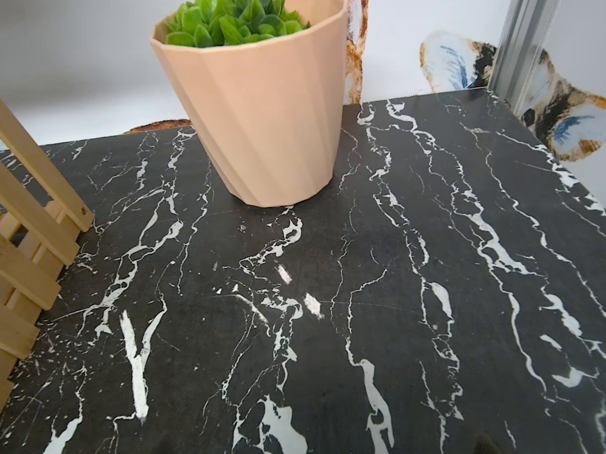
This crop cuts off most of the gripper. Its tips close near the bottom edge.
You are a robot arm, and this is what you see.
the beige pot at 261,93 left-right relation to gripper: left
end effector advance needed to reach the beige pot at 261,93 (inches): 6
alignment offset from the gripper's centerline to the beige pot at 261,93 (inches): left 2, up 4
